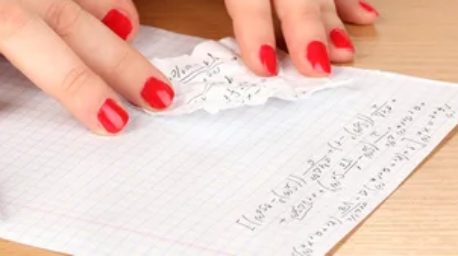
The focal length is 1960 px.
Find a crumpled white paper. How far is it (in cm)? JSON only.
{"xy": [235, 81], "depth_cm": 80.0}
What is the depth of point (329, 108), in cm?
78.1
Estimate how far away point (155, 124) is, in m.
0.770
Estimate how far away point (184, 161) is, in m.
0.741
